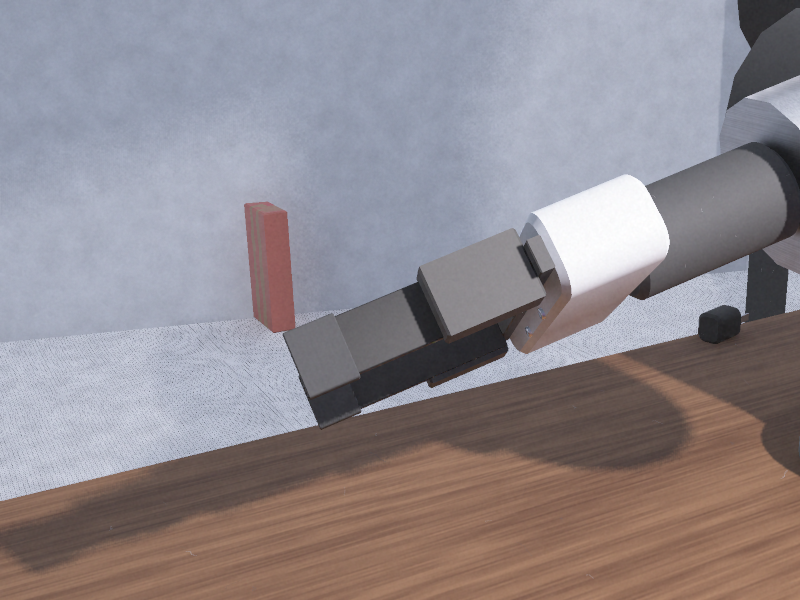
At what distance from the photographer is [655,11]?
2.906 m

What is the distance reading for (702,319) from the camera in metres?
0.872

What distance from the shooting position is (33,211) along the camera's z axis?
8.962ft

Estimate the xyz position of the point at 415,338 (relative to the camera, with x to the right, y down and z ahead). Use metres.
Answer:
(0.006, 0.014, 0.378)

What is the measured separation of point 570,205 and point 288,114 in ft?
8.152

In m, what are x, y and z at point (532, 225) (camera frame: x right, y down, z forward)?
(0.049, -0.028, 0.378)

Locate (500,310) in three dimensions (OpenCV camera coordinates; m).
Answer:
(0.037, 0.004, 0.371)

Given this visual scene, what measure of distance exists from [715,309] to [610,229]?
1.777 feet

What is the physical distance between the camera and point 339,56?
9.086 ft

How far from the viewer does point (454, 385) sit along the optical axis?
2404mm

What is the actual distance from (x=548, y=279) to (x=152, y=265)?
2.564 m

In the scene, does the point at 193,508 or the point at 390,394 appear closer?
the point at 390,394

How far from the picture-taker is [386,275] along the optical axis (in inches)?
117.36

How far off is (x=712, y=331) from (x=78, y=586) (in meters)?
0.557

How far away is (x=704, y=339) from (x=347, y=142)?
2066 mm

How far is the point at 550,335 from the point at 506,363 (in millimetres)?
2088

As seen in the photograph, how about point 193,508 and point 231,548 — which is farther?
point 193,508

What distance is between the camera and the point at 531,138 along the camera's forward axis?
2.945 metres

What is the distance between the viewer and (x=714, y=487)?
0.634m

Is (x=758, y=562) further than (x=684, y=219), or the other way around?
(x=758, y=562)

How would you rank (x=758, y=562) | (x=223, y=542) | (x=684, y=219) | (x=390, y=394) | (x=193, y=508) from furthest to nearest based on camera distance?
(x=193, y=508)
(x=223, y=542)
(x=758, y=562)
(x=390, y=394)
(x=684, y=219)

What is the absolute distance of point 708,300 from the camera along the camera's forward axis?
2938 millimetres

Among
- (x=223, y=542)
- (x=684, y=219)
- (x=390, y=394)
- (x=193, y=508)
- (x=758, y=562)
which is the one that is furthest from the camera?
(x=193, y=508)
